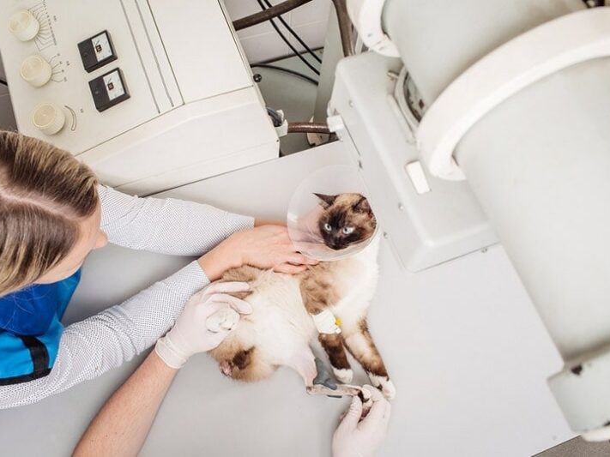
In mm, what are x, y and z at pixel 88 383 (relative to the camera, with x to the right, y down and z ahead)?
(-452, 325, 933)

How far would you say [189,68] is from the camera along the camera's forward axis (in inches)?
36.4

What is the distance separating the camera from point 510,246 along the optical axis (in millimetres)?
357

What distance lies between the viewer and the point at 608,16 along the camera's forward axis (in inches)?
12.8

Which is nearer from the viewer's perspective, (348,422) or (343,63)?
(343,63)

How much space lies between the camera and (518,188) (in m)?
0.33

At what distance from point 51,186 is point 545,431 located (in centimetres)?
104

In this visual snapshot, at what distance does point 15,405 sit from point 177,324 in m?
0.31

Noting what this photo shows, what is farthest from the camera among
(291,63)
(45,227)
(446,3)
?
(291,63)

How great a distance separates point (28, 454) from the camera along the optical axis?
34.1 inches

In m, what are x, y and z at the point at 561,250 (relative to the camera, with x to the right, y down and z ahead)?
(0.18, 0.02, 0.31)

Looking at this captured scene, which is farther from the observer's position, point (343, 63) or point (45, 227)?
point (45, 227)

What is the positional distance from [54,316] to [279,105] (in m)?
1.25

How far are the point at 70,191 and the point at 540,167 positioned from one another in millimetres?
680

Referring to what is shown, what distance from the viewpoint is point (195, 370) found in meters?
0.96

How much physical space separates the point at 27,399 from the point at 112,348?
0.16m

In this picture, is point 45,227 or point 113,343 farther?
point 113,343

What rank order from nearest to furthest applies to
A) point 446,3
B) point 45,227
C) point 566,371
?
point 566,371 → point 446,3 → point 45,227

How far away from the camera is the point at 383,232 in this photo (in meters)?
0.54

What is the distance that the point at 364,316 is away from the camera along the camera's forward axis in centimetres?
100

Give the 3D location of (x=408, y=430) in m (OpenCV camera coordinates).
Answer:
(0.21, 0.41, 0.91)

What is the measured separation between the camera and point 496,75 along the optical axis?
0.33 meters

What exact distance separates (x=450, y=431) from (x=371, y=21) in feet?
2.64
